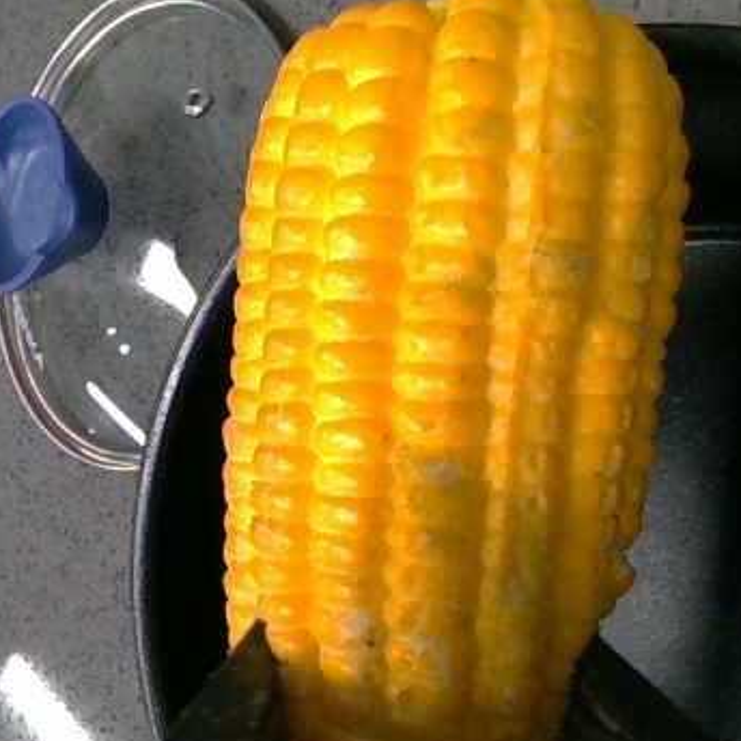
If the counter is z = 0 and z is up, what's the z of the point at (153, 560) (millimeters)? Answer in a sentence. It's 81 mm up.
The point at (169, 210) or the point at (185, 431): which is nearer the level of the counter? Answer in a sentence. The point at (169, 210) is lower.
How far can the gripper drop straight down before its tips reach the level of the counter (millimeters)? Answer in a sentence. The tips are 113 mm up.
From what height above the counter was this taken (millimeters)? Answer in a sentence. It's 197 mm up.
